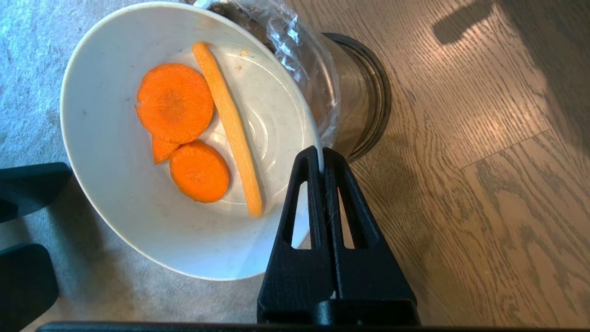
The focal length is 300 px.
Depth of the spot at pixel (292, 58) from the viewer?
Roughly 213 mm from the viewpoint.

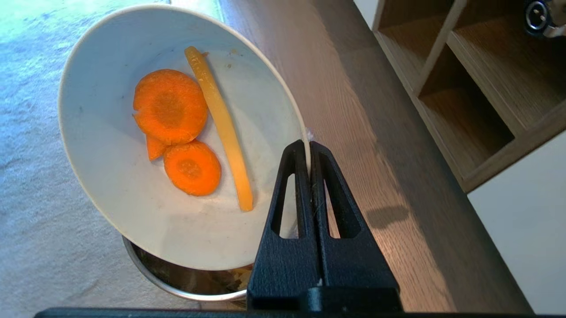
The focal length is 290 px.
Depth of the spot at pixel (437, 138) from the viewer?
Roughly 473 mm from the viewpoint.

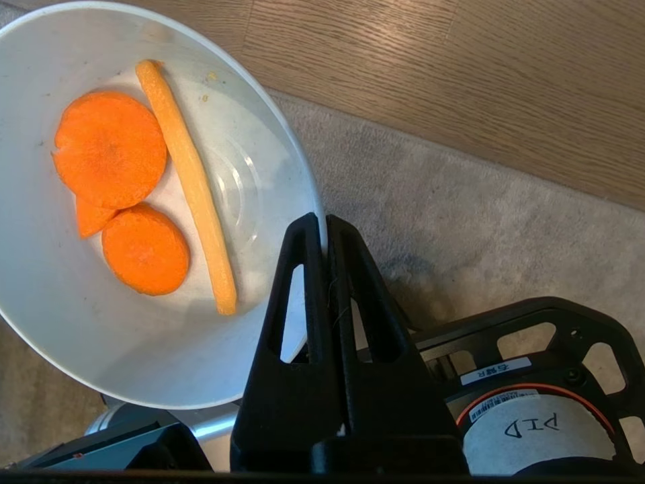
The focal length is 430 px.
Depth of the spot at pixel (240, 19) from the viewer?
Roughly 697 mm from the viewpoint.

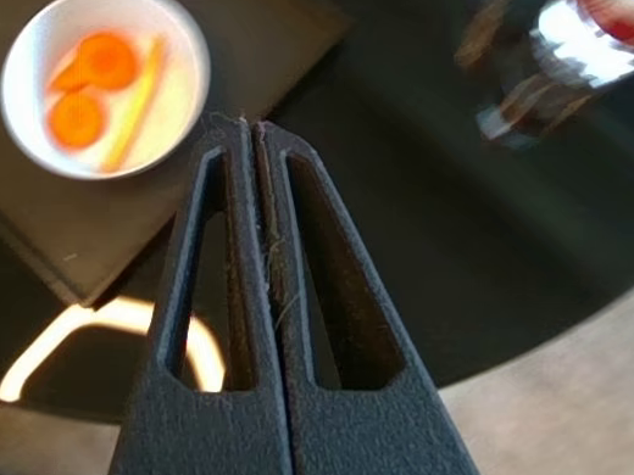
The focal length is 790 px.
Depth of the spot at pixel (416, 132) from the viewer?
Roughly 520 mm from the viewpoint.

